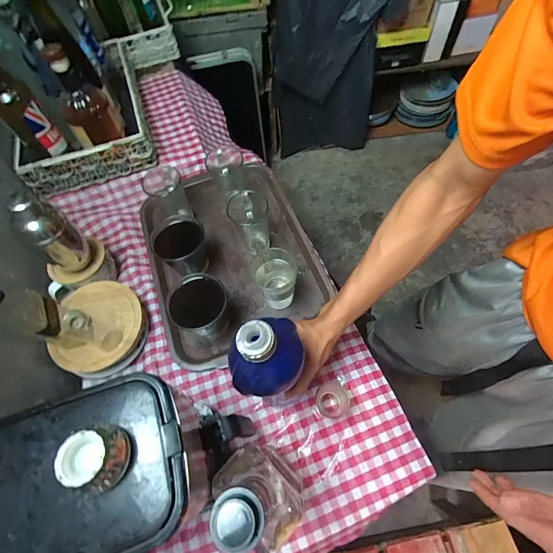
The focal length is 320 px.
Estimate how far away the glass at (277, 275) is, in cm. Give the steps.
Opposite edges: (275, 247), (276, 310)
Actual span ≈ 10.8 cm
Span in the image = sqrt((276 - 275)^2 + (310 - 247)^2) = 63 px
Distance from the camera = focal length * actual span / span in the image = 320 * 10.8 / 63 = 54.9 cm
